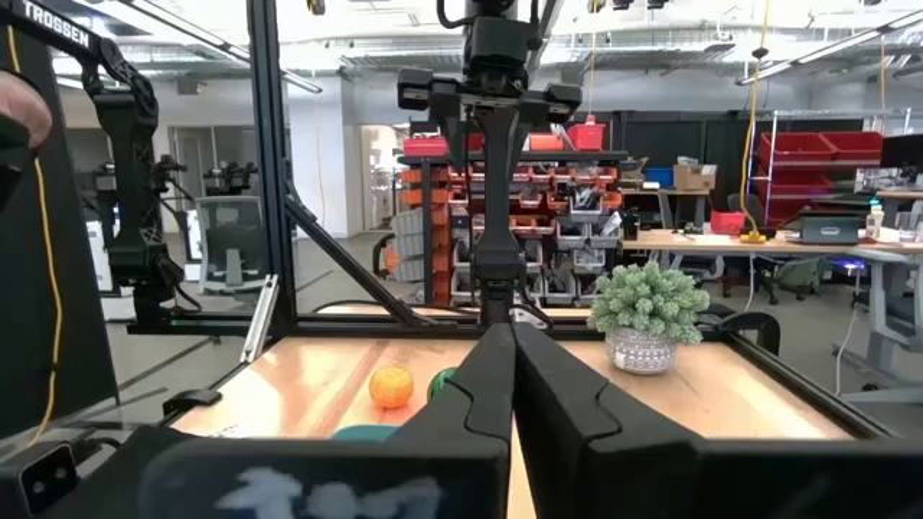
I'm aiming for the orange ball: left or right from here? left
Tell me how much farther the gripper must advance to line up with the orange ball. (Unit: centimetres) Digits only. 35.4
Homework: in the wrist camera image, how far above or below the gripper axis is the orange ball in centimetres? down: 25.9
